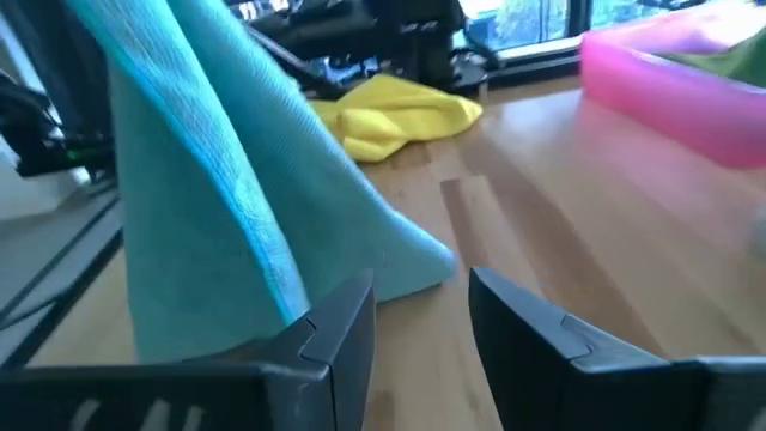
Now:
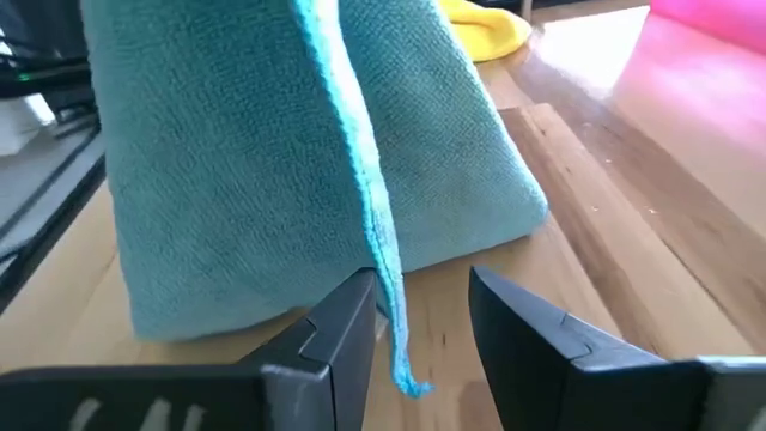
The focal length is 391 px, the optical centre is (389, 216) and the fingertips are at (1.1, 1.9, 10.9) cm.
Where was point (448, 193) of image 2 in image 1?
[360, 256]
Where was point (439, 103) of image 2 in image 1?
[335, 191]
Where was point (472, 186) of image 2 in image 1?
[378, 250]
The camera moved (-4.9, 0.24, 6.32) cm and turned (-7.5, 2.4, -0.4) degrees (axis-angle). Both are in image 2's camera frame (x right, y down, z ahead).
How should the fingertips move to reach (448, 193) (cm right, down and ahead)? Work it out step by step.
Same point in image 1: (360, 256)
Lens distortion: small
With the camera's turn undone = (360, 256) rotated by (7.5, -2.4, 0.4) degrees = (344, 204)
Shift in x = 344 − 448 = -104 px
Pixels from centre = 344 − 389 = -45 px
Depth = (focal length × move right − pixels from centre × move ahead) ÷ shift = (391 × (-4.9) − (-45) × 6.32) ÷ (-104) = (-1915.9 − (-284.4)) ÷ (-104) = -1631.5 ÷ (-104) = 15.7 cm
Right of the camera = (x − centre x) × depth ÷ focal length = (448 − 389) × 15.7 ÷ 391 = 2.4 cm
Down from the camera = (y − centre y) × depth ÷ focal length = (193 − 216) × 15.7 ÷ 391 = -0.9 cm
From the fingertips = (right, down, depth) − fingertips = (2.4, -0.9, 15.7) − (1.1, 1.9, 10.9) = (1.3, -2.8, 4.8) cm
Would closing now pinch that exact spot? no
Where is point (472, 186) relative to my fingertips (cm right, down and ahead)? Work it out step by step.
Same point in image 1: (378, 250)
Lens distortion: small
With the camera's turn undone = (378, 250) rotated by (7.5, -2.4, 0.4) degrees = (362, 199)
Shift in x = 362 − 472 = -110 px
Pixels from centre = 362 − 389 = -27 px
Depth = (focal length × move right − pixels from centre × move ahead) ÷ shift = (391 × (-4.9) − (-27) × 6.32) ÷ (-110) = (-1915.9 − (-170.64)) ÷ (-110) = -1745.26 ÷ (-110) = 15.9 cm
Right of the camera = (x − centre x) × depth ÷ focal length = (472 − 389) × 15.9 ÷ 391 = 3.4 cm
Down from the camera = (y − centre y) × depth ÷ focal length = (186 − 216) × 15.9 ÷ 391 = -1.2 cm
From the fingertips = (right, down, depth) − fingertips = (3.4, -1.2, 15.9) − (1.1, 1.9, 10.9) = (2.3, -3.1, 5.0) cm
Would closing now pinch that exact spot? no
